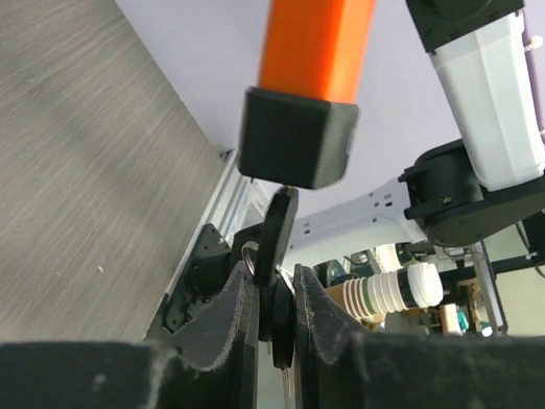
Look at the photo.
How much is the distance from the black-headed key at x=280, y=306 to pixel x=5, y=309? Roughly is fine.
36 cm

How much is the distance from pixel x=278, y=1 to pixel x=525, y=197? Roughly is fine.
37 cm

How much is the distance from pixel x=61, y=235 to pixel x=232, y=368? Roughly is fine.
44 cm

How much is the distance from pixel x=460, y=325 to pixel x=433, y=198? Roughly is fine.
309 cm

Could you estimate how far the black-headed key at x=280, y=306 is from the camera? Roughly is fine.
12 cm

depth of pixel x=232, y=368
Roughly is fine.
6 cm

